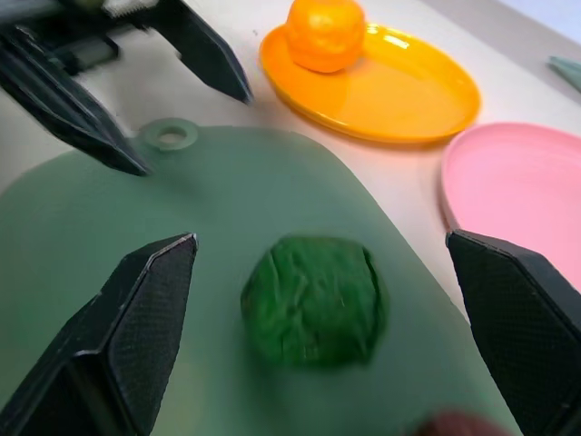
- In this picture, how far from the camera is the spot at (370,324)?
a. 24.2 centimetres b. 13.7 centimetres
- b
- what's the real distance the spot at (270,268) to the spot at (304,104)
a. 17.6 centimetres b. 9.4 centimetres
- a
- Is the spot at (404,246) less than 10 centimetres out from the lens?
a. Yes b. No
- b
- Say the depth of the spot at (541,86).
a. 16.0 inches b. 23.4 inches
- a
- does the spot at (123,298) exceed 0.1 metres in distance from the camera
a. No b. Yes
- a
